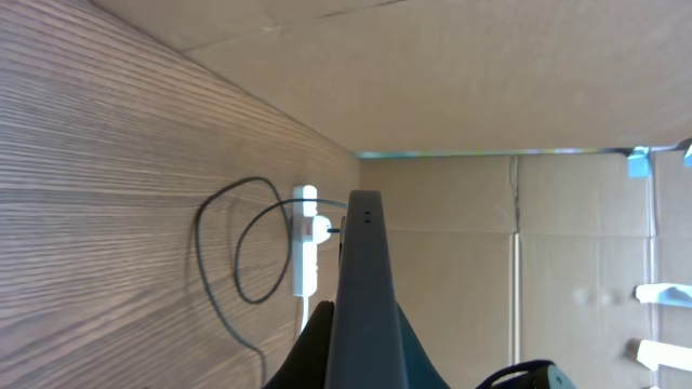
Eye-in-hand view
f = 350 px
Question: What distance separates the point at (428,270) from the camera? (in cm) A rough figure will do.
Answer: The camera is 101 centimetres from the point at (428,270).

Question: From the camera, how far is the point at (345,297)? (in cm) A rough figure will do.
Answer: The point at (345,297) sits about 8 centimetres away.

Question: The point at (118,166) is how far from the point at (96,229)? (in cm) A rough figure will do.
Answer: Around 6 centimetres.

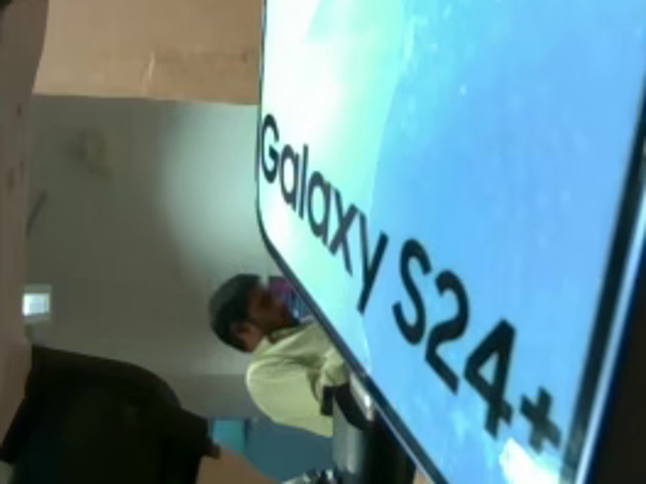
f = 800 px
Question: What distance separates the point at (444,331) from the camera? (in cm) A rough figure will do.
Answer: The camera is 6 centimetres from the point at (444,331).

Question: From the camera, how far is the point at (184,321)? (in cm) A rough figure will do.
Answer: The point at (184,321) sits about 437 centimetres away.

Question: The point at (184,321) is how far from the point at (96,248)? (in cm) A rough figure will do.
Answer: Around 63 centimetres.

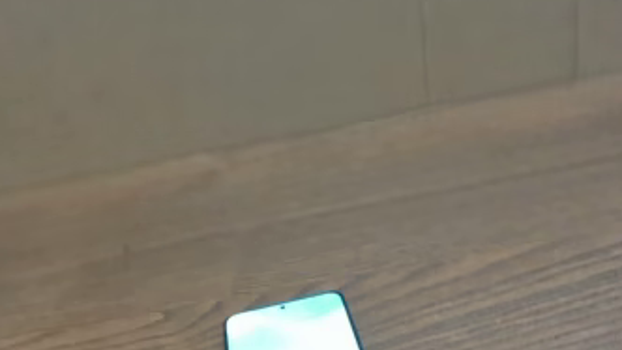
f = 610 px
Question: What distance separates the point at (177,135) from the camera? (in cm) A rough figure will do.
Answer: The camera is 62 centimetres from the point at (177,135).

Question: From the camera, how far is the point at (488,58)? (in cm) A rough figure will do.
Answer: The point at (488,58) sits about 62 centimetres away.

Question: The point at (488,58) is how far from the point at (351,188)? (in cm) A rough figure will do.
Answer: Around 22 centimetres.

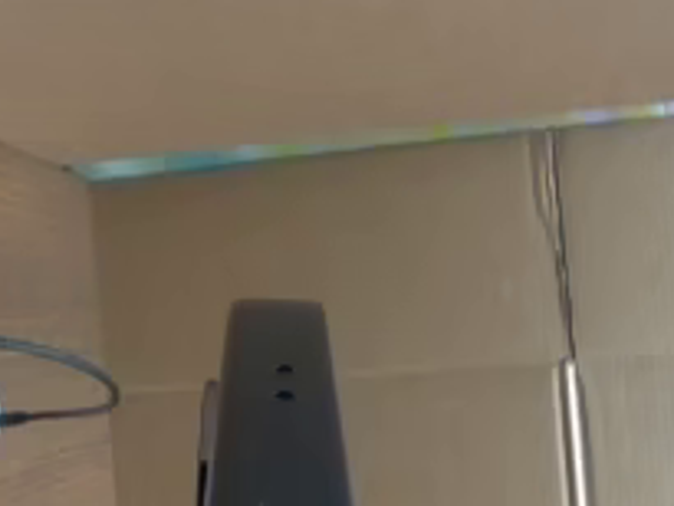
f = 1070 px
Question: What distance separates the point at (182,110) from the camera? (in cm) A rough figure will do.
Answer: The camera is 79 centimetres from the point at (182,110).

Question: From the camera, how far is the point at (284,280)? (in cm) A rough figure will do.
Answer: The point at (284,280) sits about 103 centimetres away.

Question: The point at (557,422) is how far from the point at (521,313)? (in cm) A rough figure will do.
Answer: Around 10 centimetres.

